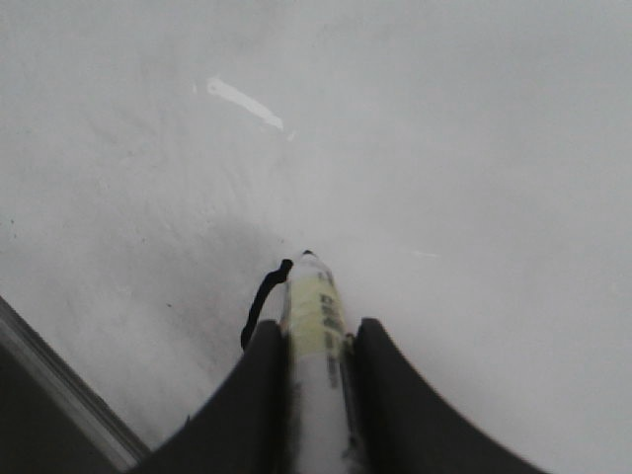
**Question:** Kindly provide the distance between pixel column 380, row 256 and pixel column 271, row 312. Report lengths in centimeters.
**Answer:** 5.3cm

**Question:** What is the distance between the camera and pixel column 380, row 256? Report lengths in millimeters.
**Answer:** 181mm

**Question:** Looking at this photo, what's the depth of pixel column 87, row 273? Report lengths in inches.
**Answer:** 9.2in

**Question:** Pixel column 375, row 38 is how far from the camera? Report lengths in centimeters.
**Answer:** 17.5cm

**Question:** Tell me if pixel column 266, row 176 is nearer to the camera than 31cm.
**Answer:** Yes

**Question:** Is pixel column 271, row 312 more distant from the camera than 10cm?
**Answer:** Yes

